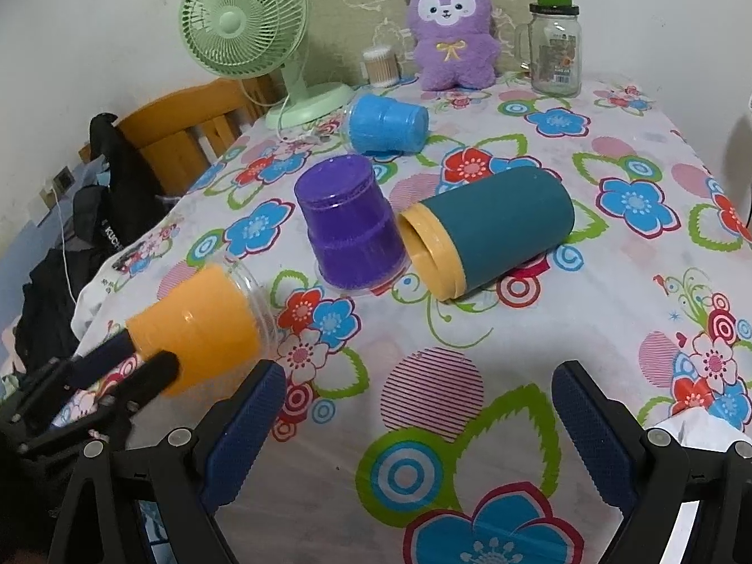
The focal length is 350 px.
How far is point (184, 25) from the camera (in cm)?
34.6
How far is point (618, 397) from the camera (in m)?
0.161
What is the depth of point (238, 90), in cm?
60.8
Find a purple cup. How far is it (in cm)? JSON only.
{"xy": [353, 237], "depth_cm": 21.7}
